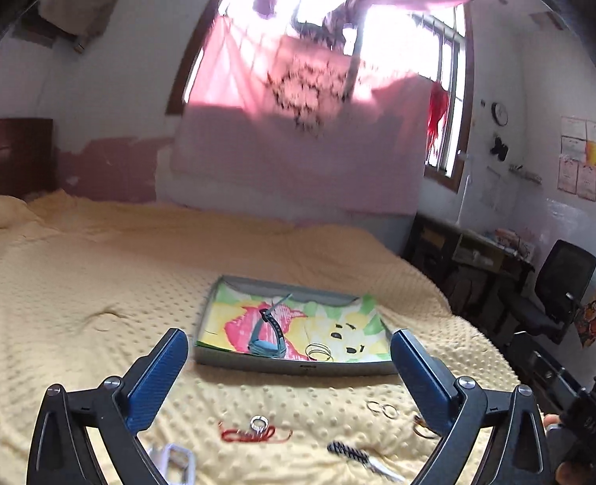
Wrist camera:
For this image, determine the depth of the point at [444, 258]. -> About 40.9 in.
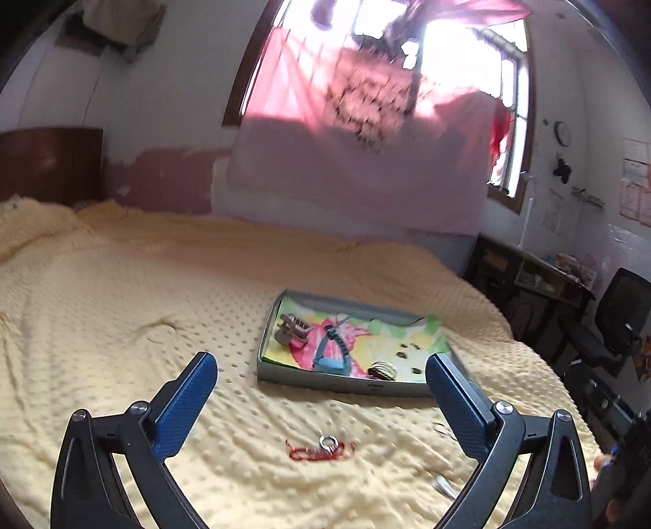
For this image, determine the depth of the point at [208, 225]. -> About 40.9 in.
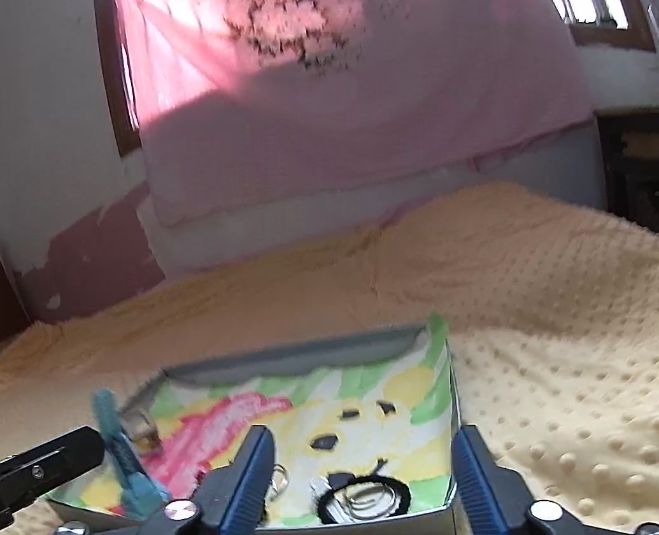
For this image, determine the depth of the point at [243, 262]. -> About 44.5 in.
